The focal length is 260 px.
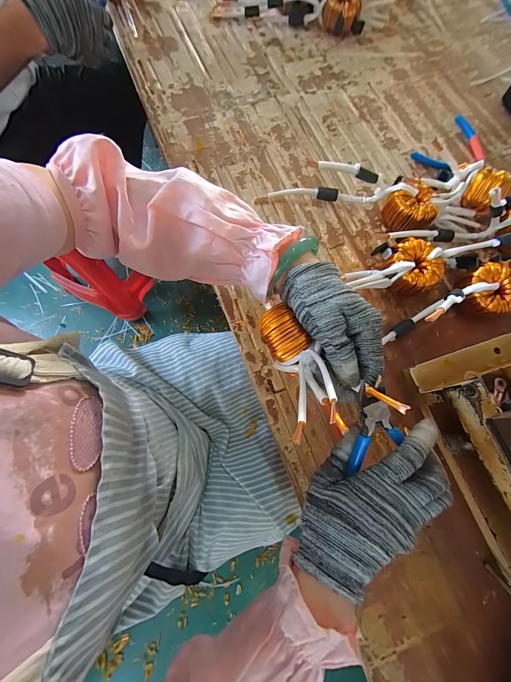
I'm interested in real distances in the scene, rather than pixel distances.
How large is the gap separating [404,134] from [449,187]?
0.179m

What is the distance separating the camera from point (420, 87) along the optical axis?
0.515 metres

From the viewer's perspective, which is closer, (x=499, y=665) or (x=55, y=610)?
(x=55, y=610)

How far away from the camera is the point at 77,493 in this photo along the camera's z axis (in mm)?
175

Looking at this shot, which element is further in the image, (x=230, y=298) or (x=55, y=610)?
(x=230, y=298)

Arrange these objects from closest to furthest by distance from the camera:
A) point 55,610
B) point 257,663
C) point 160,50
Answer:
point 55,610 < point 257,663 < point 160,50

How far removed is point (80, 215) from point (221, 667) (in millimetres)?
380

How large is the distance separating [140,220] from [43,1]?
506 millimetres

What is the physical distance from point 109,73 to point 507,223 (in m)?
0.787

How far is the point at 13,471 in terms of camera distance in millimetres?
155

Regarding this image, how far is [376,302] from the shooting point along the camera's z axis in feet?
1.234

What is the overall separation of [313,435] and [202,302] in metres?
0.950

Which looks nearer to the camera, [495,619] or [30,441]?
[30,441]

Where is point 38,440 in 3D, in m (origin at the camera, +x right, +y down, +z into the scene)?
(-0.136, 0.062, 0.168)

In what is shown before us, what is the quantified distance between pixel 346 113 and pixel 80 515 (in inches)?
26.94

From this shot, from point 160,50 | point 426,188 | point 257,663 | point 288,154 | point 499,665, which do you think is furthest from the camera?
point 160,50

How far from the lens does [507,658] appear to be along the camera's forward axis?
25.9 cm

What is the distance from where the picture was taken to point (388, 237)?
1.164ft

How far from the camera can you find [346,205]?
42.0 centimetres

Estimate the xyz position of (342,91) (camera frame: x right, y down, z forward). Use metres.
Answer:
(0.167, -0.478, 0.506)

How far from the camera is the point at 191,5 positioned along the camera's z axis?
0.562 m

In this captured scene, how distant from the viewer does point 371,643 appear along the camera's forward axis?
10.41 inches

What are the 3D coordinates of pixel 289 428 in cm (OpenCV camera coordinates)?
(4.3, 10.8, 32.6)
